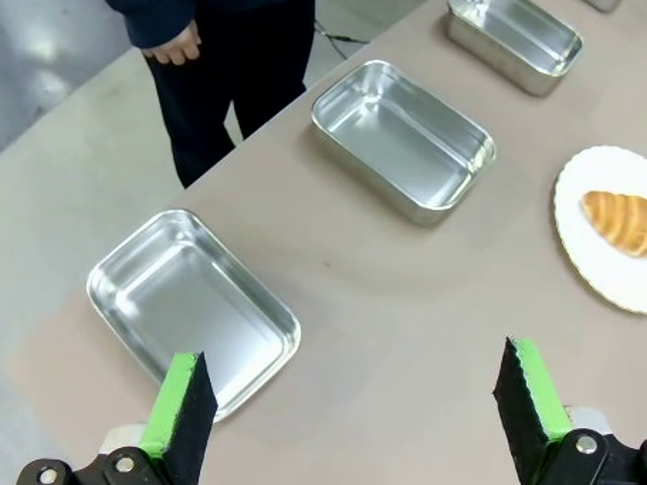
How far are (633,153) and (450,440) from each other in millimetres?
447

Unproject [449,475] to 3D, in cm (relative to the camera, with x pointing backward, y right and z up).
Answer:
(-43.9, 11.8, -21.9)

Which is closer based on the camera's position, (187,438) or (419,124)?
(187,438)

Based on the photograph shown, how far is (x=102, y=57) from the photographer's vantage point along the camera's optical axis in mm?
1741

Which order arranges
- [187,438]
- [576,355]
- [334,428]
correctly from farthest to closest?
[576,355]
[334,428]
[187,438]

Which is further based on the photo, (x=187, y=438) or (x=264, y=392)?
(x=264, y=392)

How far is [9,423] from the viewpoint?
121.3cm

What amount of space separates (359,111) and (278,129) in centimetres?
9.7

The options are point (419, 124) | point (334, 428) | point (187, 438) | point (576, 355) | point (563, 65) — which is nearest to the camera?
point (187, 438)

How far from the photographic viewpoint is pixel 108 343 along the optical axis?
47.3 centimetres

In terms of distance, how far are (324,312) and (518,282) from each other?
0.213m

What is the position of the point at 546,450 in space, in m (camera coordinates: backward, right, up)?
(-0.099, 0.049, -0.045)

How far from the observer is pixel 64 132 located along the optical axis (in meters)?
1.605

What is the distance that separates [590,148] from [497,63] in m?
0.168

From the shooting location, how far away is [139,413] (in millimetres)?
447

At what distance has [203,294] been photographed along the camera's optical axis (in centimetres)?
49.6

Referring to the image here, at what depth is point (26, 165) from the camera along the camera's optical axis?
5.071ft

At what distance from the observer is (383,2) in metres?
1.934

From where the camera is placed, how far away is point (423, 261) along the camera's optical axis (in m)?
0.531

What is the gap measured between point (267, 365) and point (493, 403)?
0.223 meters

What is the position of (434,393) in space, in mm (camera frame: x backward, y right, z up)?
(-473, 107, -145)

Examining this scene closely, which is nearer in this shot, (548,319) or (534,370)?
(534,370)

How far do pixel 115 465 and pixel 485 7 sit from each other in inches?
30.25
